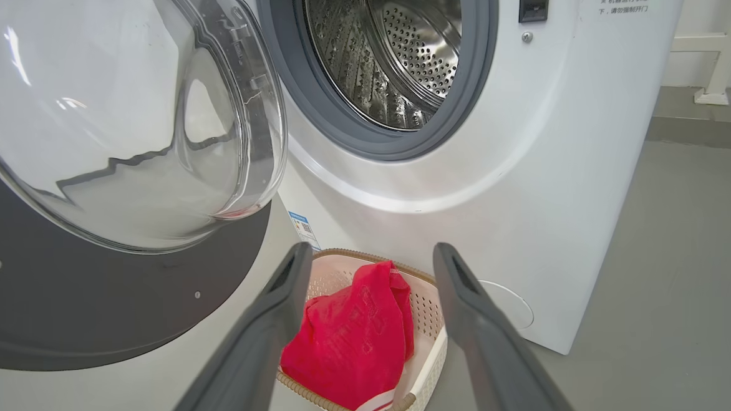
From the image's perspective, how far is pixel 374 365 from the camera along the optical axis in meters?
0.38

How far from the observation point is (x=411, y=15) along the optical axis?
0.60m

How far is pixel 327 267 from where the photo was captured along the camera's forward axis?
0.56 meters

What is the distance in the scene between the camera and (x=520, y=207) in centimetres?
33.3

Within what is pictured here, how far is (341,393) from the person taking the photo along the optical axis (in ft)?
1.28

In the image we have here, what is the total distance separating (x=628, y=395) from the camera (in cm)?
39.0

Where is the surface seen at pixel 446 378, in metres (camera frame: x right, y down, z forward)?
(0.121, 0.259, 0.457)

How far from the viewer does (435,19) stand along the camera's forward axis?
0.59 meters

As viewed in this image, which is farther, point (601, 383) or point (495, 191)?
point (601, 383)

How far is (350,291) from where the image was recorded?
16.80 inches

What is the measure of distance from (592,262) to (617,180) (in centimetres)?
10.3

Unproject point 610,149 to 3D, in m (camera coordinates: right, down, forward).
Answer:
(0.203, -0.046, 0.250)

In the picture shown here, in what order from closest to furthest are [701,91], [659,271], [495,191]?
[495,191], [659,271], [701,91]

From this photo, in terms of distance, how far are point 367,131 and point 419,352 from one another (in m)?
0.34

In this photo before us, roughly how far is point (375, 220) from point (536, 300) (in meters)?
0.26

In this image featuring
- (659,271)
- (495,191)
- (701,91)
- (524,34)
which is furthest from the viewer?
(701,91)

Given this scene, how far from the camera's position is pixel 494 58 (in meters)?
0.28

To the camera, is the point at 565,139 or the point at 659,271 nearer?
the point at 565,139

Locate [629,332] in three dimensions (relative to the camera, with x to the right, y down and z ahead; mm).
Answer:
(402, 193, 456)

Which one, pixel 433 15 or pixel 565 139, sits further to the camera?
pixel 433 15

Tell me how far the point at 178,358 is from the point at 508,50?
74.8 centimetres

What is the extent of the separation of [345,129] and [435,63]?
297 millimetres

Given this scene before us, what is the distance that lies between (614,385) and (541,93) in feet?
1.35
